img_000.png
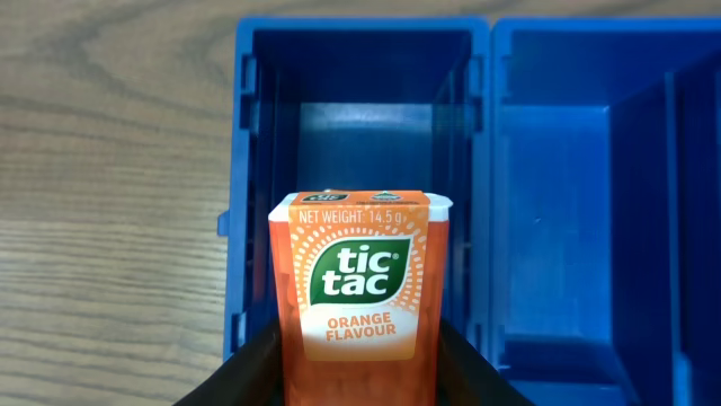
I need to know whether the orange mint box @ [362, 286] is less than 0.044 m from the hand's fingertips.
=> yes
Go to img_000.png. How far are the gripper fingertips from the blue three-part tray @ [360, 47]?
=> That's about 0.116 m.
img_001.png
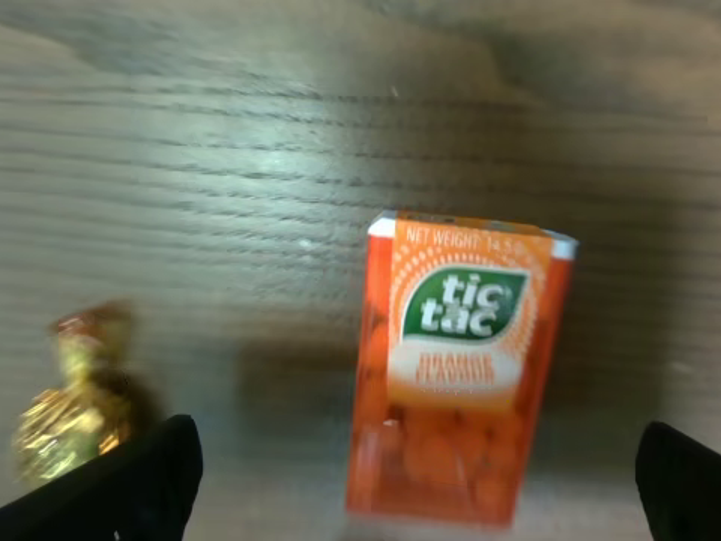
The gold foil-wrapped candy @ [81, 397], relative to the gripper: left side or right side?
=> The answer is left.
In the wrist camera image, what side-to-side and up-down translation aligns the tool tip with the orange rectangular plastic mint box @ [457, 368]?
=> 0.009 m to the right and 0.016 m up in the gripper's own frame.
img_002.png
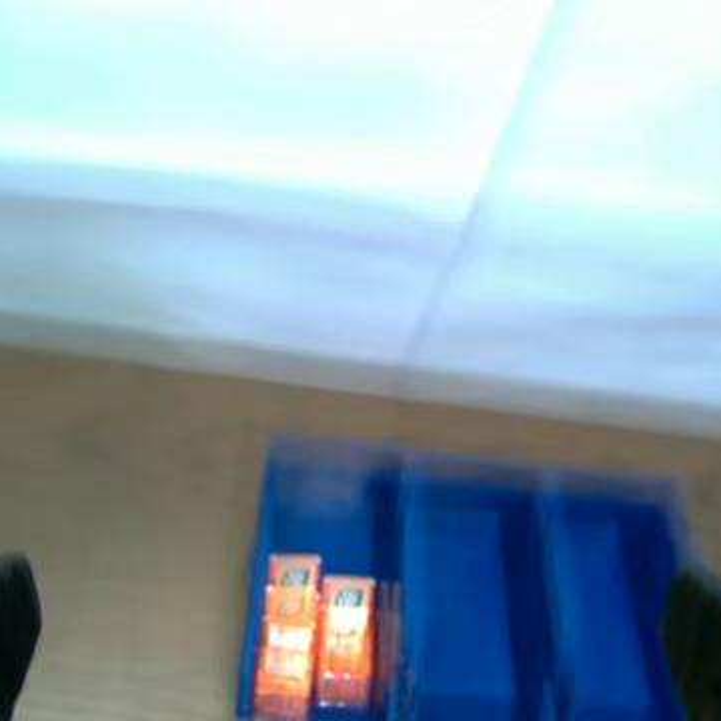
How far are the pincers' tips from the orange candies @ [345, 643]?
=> 0.361 m in a straight line.
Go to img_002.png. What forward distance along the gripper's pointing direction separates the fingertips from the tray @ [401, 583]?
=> About 0.224 m.
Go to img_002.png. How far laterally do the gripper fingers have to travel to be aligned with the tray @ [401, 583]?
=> Maybe 0.025 m to the right.
